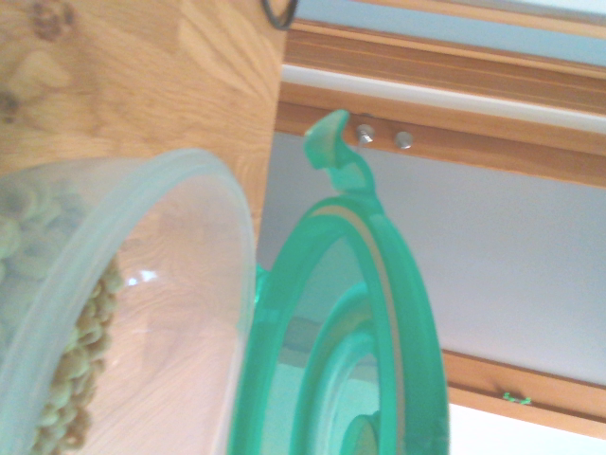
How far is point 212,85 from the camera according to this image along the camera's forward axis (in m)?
0.368

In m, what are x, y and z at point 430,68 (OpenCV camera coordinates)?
(0.333, -0.406, 1.528)

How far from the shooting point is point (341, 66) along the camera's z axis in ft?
5.134

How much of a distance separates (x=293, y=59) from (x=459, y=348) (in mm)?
985

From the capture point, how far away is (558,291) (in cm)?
169.1

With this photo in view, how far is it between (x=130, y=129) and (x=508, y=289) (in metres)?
1.606

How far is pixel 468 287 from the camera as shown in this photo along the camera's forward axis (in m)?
1.728

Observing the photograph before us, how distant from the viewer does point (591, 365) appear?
66.70 inches

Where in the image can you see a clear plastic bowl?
(189, 205)

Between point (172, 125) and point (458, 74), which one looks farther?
point (458, 74)

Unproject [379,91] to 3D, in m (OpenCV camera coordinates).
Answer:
(0.216, -0.376, 1.657)

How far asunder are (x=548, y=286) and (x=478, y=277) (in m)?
0.198

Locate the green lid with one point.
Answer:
[423, 322]

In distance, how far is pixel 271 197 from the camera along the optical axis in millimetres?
1760

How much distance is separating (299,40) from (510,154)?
2.259ft

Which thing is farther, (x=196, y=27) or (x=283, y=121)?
(x=283, y=121)

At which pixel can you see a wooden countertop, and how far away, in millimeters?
(123, 85), 267 millimeters

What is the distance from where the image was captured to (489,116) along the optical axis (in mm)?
1669

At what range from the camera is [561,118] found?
1.571 m
